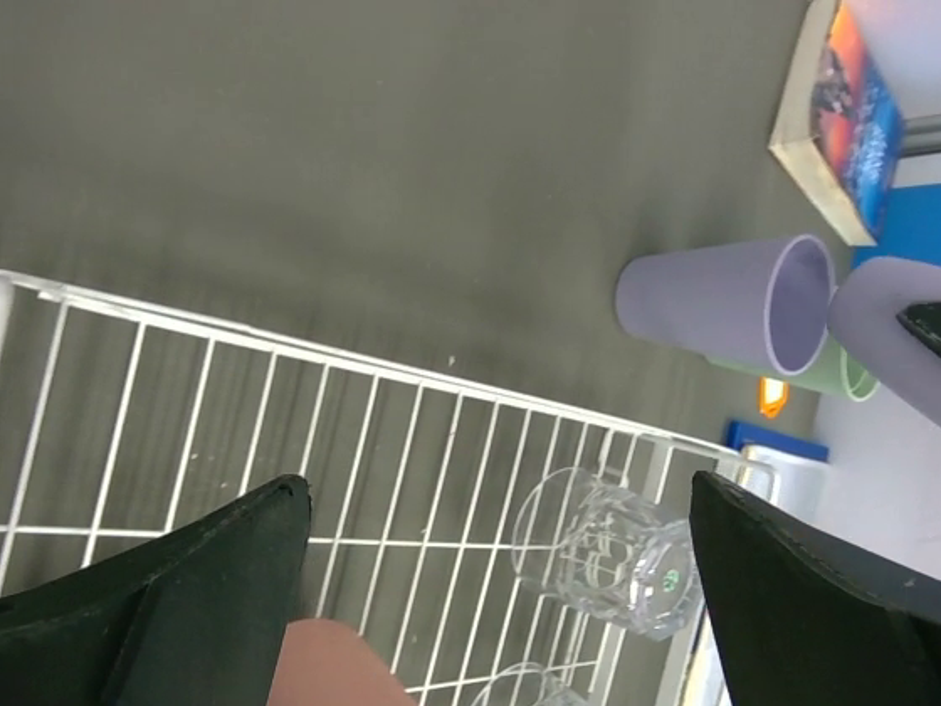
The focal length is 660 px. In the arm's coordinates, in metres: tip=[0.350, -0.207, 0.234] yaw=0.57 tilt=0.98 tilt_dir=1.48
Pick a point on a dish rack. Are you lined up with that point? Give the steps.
Dish rack: pixel (111, 419)
Going straight down, the gripper lands at: (197, 394)
Gap right in the image ≈ -0.037 m
Gap up in the image ≈ -0.007 m
Image right, in the arm's axes = (cos(yaw), sin(yaw)) = (cos(0.57), sin(0.57)) = (0.842, 0.540)
Image up, in the arm's axes = (-sin(yaw), cos(yaw)) = (-0.540, 0.842)
Move = gap right × image right + gap up × image up = -0.037 × (0.842, 0.540) + (-0.007) × (-0.540, 0.842) = (-0.027, -0.026) m
Target = tip + move = (0.350, -0.207) + (-0.027, -0.026) = (0.323, -0.233) m
Length of the move = √((-0.027)² + (-0.026)²) = 0.037 m
Lined up (within 0.02 m)? 0.037 ≥ 0.02, so no
